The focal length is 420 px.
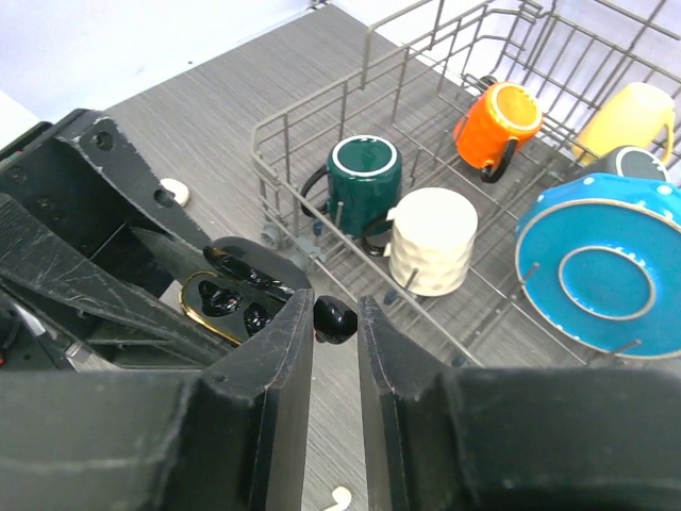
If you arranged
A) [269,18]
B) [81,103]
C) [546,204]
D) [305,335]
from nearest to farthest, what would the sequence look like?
1. [305,335]
2. [546,204]
3. [81,103]
4. [269,18]

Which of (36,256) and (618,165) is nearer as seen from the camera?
(36,256)

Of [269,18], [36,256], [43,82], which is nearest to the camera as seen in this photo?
[36,256]

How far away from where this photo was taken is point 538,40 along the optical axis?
1.992 ft

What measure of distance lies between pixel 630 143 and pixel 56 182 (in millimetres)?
612

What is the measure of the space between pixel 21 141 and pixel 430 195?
1.138 feet

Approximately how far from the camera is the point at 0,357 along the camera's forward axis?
16.36 inches

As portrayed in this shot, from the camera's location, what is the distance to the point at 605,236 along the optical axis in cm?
35.7

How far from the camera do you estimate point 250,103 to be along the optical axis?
64.3cm

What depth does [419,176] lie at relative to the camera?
1.928 feet

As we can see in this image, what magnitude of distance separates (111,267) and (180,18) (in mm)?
643

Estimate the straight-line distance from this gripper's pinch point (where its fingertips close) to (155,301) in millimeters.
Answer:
79

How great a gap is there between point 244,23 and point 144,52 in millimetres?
203

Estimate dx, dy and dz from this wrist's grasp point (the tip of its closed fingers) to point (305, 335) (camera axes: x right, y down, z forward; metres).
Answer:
(-0.007, 0.003, -0.040)

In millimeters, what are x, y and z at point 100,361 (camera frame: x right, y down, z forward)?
(-254, 112, 434)

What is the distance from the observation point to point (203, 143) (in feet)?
1.952

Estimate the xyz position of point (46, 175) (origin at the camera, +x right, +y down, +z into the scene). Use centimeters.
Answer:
(-11.7, -3.2, 16.4)

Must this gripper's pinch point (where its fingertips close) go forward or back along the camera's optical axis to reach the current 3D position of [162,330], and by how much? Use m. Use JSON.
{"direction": "forward", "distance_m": 0.023}

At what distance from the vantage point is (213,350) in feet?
0.587

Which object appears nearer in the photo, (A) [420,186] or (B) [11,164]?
(B) [11,164]

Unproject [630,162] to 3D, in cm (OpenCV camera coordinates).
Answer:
(32.6, -10.5, 46.6)

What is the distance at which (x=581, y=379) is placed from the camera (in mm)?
34

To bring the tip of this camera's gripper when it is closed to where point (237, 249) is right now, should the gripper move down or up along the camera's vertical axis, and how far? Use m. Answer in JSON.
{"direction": "up", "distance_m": 0.020}

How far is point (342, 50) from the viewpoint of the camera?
2.393ft

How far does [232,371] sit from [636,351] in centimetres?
43.3

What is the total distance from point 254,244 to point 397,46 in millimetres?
705

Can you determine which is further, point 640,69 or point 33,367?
point 640,69
